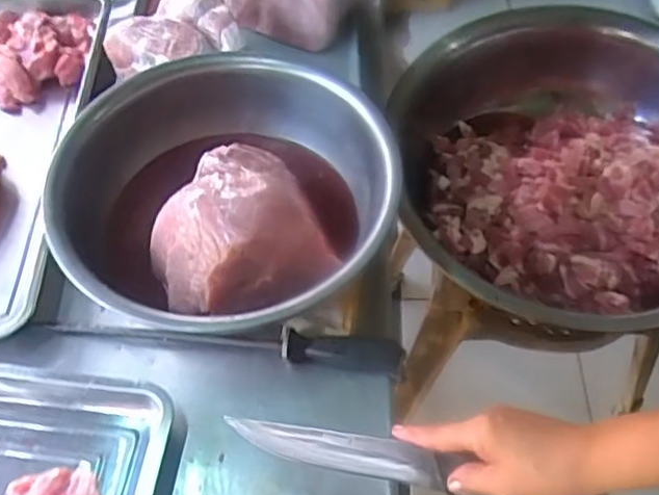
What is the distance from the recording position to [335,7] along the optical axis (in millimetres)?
971

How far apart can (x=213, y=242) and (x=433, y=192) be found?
530mm

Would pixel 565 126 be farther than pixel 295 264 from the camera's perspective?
Yes

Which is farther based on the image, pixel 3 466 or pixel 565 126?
pixel 565 126

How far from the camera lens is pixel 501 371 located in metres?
1.335

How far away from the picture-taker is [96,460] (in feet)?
2.175

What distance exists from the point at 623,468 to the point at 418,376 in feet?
2.568

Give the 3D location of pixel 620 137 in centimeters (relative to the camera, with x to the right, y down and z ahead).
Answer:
(49.0, -18.4, 108.1)

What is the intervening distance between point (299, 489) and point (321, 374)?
0.408ft

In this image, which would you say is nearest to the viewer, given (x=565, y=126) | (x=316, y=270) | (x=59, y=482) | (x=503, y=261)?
(x=59, y=482)

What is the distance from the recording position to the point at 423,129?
4.168ft

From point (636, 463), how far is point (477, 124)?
0.864 meters

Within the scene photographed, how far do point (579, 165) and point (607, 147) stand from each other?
0.085 meters

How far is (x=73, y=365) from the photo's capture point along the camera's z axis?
0.716 m

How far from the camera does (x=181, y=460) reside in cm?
65.0

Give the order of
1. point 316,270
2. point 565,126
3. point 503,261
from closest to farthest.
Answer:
1. point 316,270
2. point 503,261
3. point 565,126

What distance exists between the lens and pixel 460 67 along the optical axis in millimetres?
1162

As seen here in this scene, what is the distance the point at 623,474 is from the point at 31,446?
0.564 m

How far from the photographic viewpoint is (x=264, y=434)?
0.559 m

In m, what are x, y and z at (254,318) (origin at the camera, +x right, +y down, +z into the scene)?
(-0.071, 0.068, 0.612)

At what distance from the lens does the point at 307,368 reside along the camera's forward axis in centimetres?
70.8

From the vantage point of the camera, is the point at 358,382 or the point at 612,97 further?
the point at 612,97

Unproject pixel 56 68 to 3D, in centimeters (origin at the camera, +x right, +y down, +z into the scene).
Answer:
(-38.2, -25.0, 93.5)
